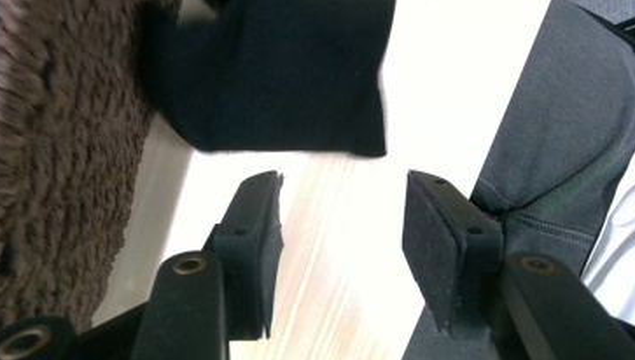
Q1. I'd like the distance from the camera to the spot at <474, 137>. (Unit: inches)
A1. about 9.5 inches

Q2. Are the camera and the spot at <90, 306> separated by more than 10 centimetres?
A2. yep

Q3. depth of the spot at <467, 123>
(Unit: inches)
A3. about 9.4 inches

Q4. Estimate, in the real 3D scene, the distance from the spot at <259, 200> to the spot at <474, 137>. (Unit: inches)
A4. about 7.6 inches

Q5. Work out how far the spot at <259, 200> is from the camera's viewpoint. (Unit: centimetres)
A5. about 8.8 centimetres

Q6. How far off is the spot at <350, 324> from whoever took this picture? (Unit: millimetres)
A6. about 246 millimetres

